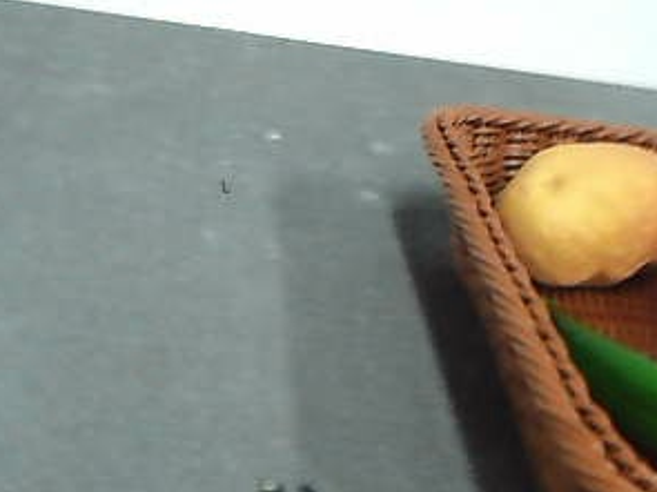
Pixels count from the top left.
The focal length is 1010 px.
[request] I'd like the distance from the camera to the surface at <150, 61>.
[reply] Approximately 64.7 centimeters
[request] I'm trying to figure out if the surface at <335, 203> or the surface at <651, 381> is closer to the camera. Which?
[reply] The surface at <651, 381>
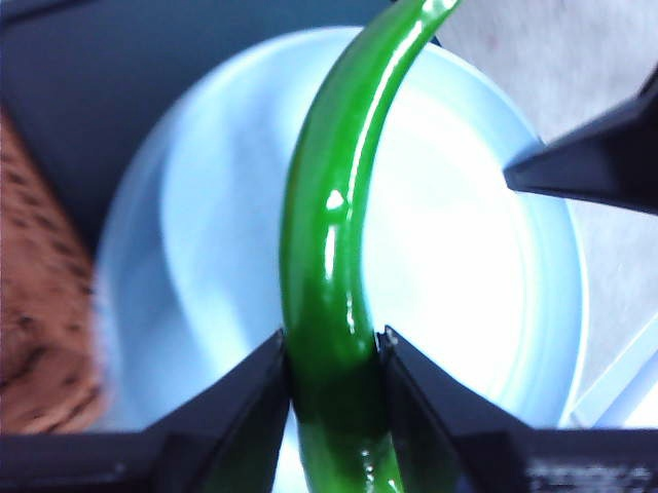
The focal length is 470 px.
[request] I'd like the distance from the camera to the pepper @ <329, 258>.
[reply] Approximately 10.2 centimeters
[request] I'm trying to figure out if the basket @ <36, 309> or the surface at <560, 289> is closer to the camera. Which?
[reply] The basket @ <36, 309>
